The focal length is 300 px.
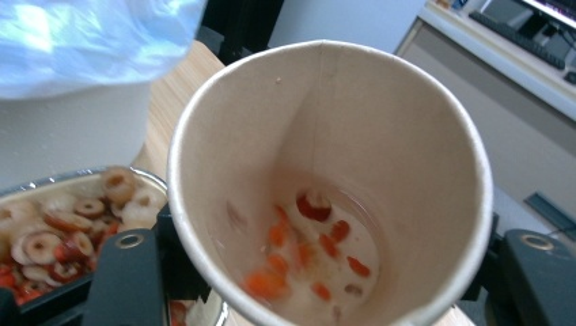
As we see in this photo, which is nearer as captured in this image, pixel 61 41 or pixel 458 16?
pixel 61 41

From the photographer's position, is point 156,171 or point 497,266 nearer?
point 497,266

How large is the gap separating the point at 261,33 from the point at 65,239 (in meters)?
1.57

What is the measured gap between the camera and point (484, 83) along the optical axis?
3.790 ft

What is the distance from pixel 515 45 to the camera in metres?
1.26

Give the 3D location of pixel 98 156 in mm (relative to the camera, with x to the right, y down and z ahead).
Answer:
(-180, -6, 279)

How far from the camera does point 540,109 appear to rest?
1.06 m

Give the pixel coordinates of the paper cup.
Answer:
[326, 169]

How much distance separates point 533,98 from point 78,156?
53.79 inches

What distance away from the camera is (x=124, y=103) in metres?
0.28

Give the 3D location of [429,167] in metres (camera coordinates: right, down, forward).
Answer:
(0.045, 0.002, 0.092)

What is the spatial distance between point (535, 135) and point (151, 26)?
1.35 meters

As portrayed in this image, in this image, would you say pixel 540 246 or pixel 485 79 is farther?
pixel 485 79

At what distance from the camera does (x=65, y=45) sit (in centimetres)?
15.7

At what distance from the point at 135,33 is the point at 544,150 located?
1388mm

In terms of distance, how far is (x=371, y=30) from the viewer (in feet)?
4.56

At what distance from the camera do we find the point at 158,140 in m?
0.40

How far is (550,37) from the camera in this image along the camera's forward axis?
140.7 cm
